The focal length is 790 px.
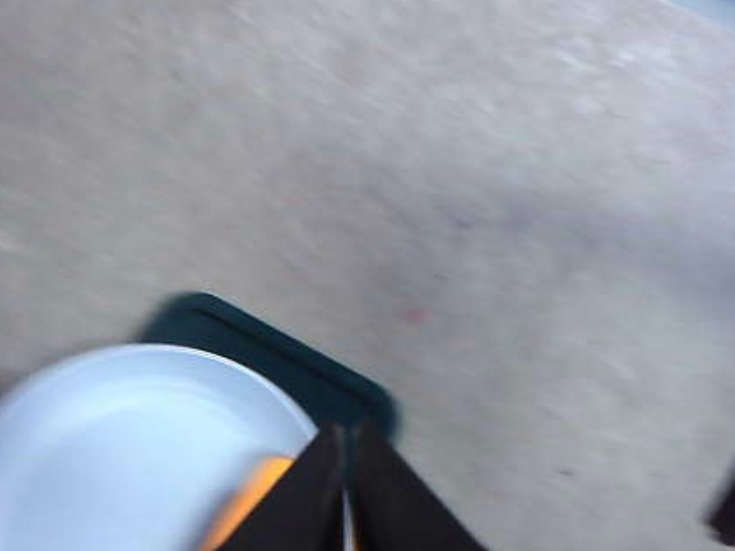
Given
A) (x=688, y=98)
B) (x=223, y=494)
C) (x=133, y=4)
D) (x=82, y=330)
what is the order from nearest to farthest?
(x=223, y=494), (x=82, y=330), (x=133, y=4), (x=688, y=98)

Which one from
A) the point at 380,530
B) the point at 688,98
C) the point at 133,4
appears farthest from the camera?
the point at 688,98

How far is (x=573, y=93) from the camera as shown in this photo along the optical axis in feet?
2.299

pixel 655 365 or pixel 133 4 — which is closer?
pixel 655 365

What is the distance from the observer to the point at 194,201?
1.827 feet

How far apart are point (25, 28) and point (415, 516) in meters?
0.630

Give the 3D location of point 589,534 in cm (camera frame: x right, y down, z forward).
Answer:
(13.2, 15.4, 48.2)

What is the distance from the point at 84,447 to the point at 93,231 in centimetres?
15.3

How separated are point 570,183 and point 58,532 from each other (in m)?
0.445

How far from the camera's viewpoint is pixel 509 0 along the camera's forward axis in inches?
29.75

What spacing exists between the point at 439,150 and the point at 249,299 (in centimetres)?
20.7

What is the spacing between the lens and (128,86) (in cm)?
60.3

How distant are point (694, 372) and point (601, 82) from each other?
0.287m

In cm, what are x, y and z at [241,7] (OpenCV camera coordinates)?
(-10.9, -23.1, 67.7)

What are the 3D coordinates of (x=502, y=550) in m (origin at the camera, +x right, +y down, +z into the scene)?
(0.078, 0.159, 0.467)

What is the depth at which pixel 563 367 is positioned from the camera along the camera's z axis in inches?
21.37

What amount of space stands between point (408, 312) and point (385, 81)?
22.5 centimetres

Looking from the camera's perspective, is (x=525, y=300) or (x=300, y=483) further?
(x=525, y=300)

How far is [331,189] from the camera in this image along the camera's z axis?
0.587 meters

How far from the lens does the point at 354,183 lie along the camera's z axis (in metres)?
0.595

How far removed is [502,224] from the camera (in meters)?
0.601

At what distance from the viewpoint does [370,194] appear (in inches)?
23.32

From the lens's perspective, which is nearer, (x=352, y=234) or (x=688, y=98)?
(x=352, y=234)
